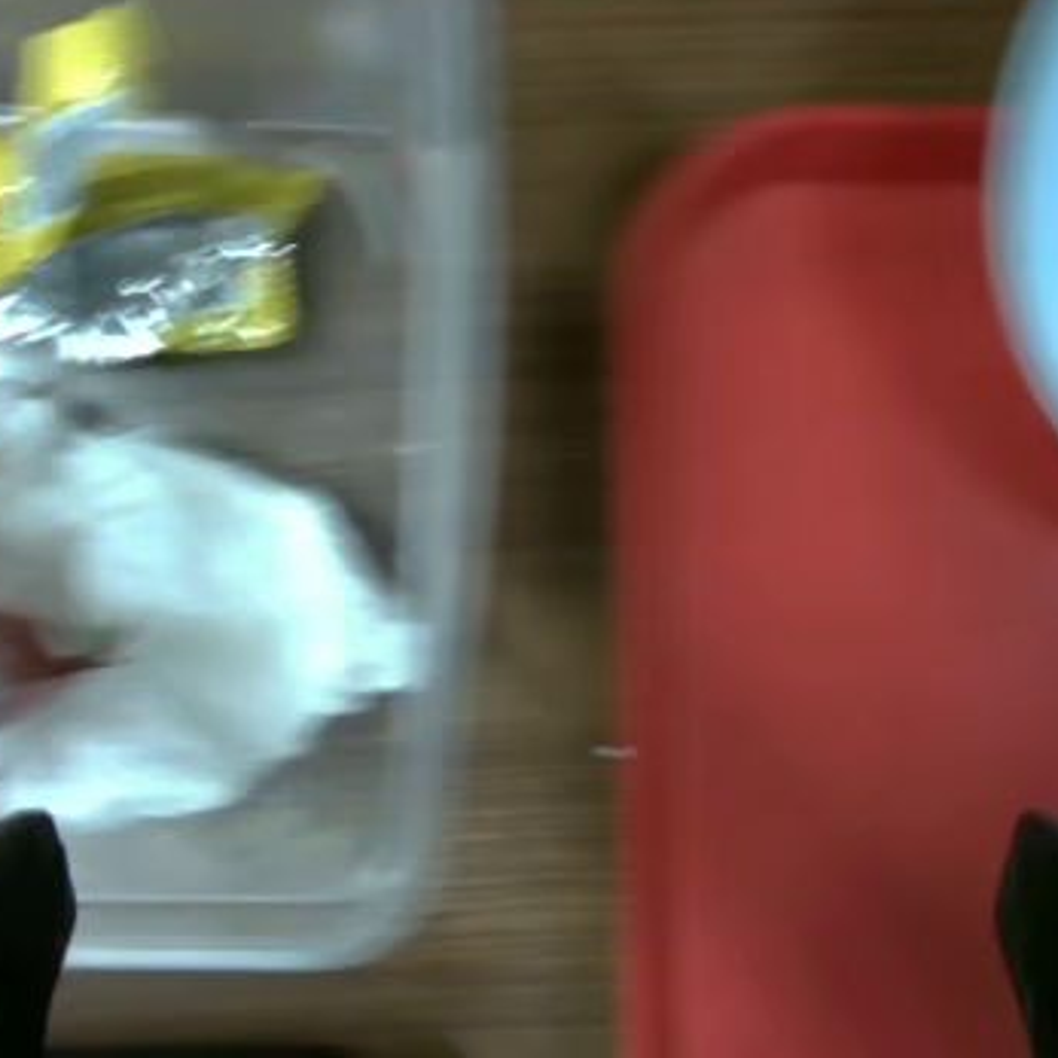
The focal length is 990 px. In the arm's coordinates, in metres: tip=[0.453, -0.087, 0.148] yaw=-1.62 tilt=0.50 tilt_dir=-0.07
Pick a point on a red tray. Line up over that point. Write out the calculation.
Red tray: pixel (937, 650)
Going straight down, the gripper lands at: (529, 670)
Offset right in the image ~ 0.103 m
Offset up in the image ~ 0.006 m
Image right, in the arm's axes = (cos(yaw), sin(yaw)) = (cos(-1.62), sin(-1.62)) = (-0.049, -0.999)
Image up, in the arm's axes = (-sin(yaw), cos(yaw)) = (0.999, -0.049)
Move = offset right * image right + offset up * image up = 0.103 * (-0.049, -0.999) + 0.006 * (0.999, -0.049) = (0.001, -0.103) m
New position = tip + move = (0.453, -0.087) + (0.001, -0.103) = (0.454, -0.190) m
Distance to move = sqrt(0.001**2 + (-0.103)**2) = 0.103 m
Lined up before the move (within 0.02 m)? 0.103 >= 0.02, so no
